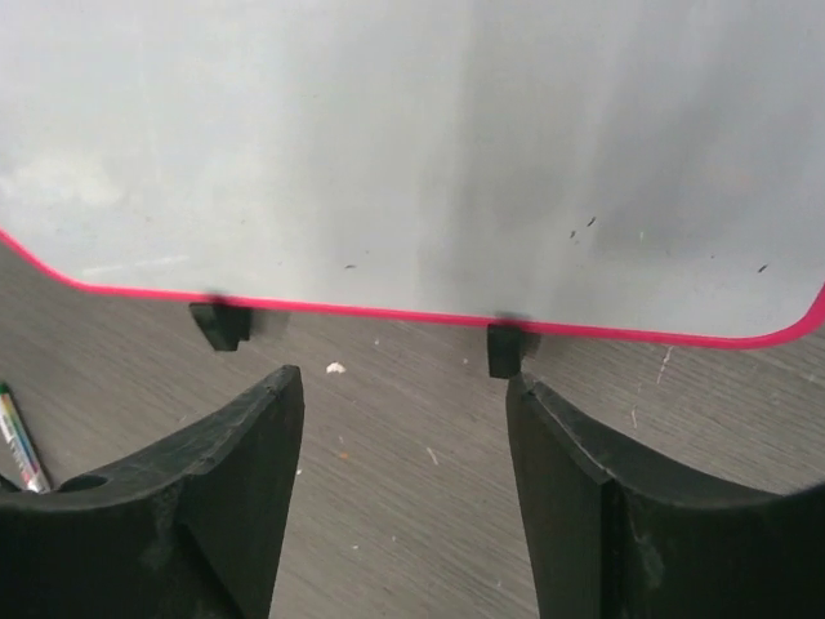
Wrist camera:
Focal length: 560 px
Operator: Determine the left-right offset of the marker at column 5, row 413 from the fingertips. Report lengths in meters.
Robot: left: 0.26 meters
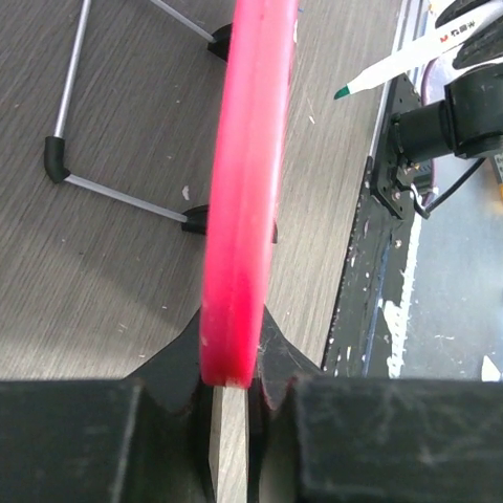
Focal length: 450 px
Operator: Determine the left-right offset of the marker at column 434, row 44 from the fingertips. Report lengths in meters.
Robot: right: 0.08 meters
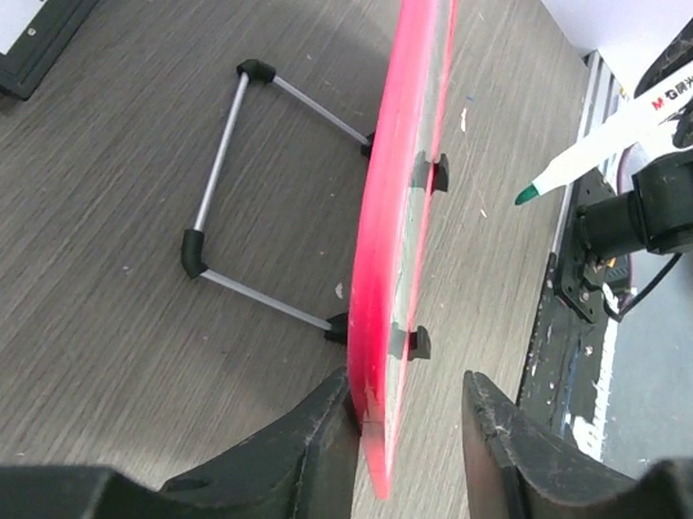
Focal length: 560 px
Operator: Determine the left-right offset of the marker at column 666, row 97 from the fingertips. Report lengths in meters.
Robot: right: 0.07 meters
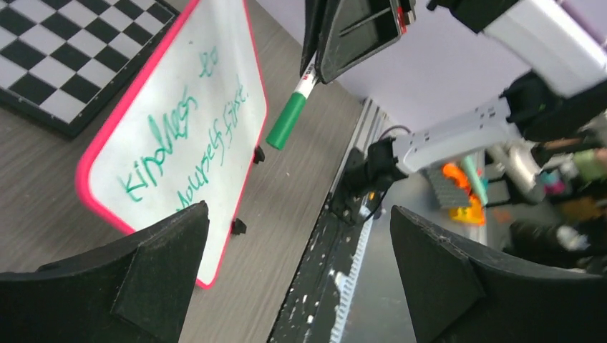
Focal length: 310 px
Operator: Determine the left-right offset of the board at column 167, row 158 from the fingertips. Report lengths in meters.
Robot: left: 0.13 meters
